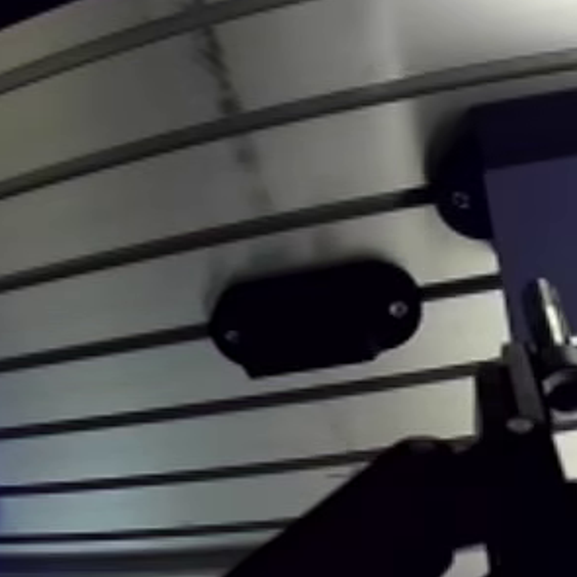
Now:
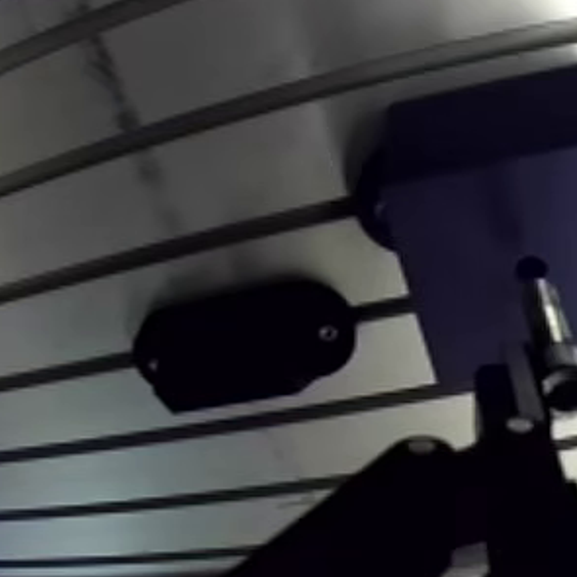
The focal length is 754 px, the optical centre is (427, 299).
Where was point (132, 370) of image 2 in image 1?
[206, 341]
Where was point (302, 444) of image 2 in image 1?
[356, 417]
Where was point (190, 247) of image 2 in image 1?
[273, 227]
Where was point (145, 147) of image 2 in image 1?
[244, 132]
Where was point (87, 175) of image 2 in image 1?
[183, 155]
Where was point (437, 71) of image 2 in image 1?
[512, 80]
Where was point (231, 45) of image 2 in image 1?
[334, 46]
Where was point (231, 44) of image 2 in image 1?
[334, 44]
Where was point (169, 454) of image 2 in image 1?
[226, 426]
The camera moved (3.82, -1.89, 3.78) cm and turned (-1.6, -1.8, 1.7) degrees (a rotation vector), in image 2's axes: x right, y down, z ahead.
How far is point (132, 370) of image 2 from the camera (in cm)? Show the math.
Match in image 1: (206, 341)
Lens distortion: too large to triangulate
Depth: about 33.9 cm
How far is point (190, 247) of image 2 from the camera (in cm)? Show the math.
Match in image 1: (273, 227)
Lens distortion: too large to triangulate
Depth: about 30.7 cm
